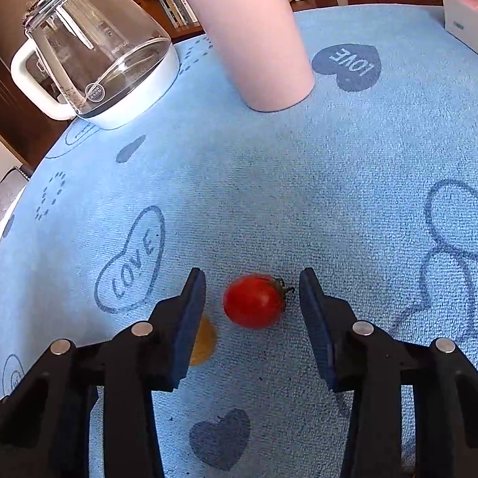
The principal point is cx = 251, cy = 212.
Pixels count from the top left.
Tell me the coordinates of the pink flask in the camera's frame of reference, where the axes are x right, y down, z forward, in mm. Answer: (-1, -114, 152)
